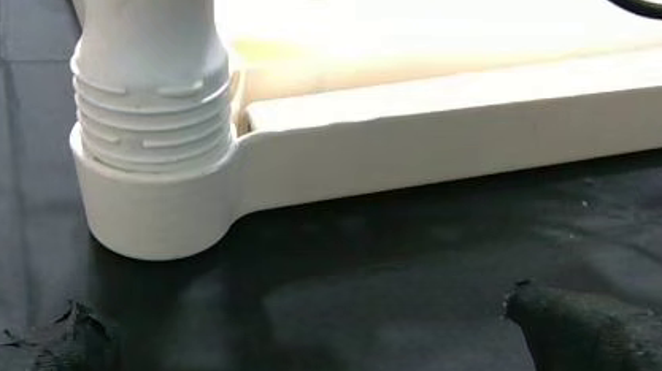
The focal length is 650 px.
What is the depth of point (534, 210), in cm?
28.4
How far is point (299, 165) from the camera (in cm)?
24.7
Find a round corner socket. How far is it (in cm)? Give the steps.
Position in the image: (150, 218)
Edge pixels: (81, 188), (238, 208)
Span in the image = sqrt((238 - 81)^2 + (208 - 188)^2) = 158 px
Actual span: about 5.8 cm
Depth = focal length * actual span / span in the image = 650 * 5.8 / 158 = 23.9 cm
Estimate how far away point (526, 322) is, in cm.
10.4
